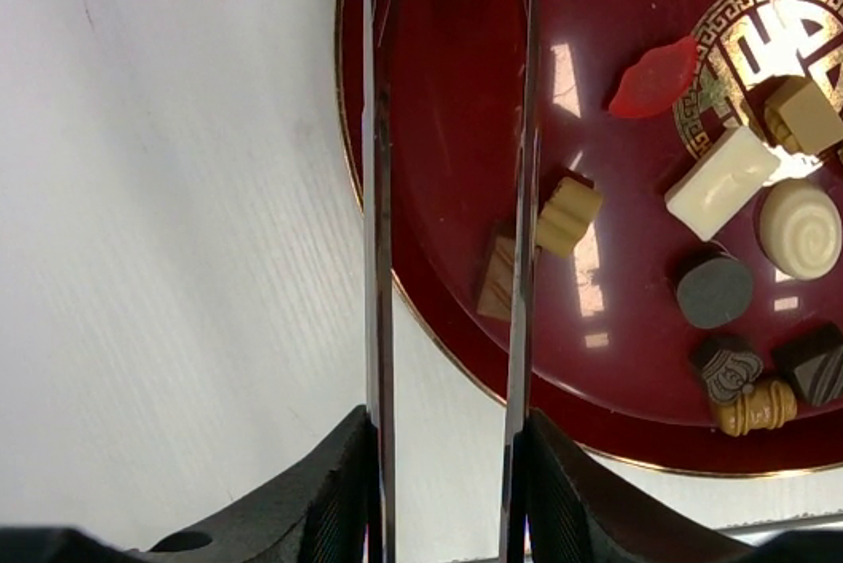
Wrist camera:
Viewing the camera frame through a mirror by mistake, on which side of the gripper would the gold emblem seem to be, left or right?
Left

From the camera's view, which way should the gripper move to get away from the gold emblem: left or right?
Left

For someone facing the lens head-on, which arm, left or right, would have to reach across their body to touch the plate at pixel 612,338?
Right

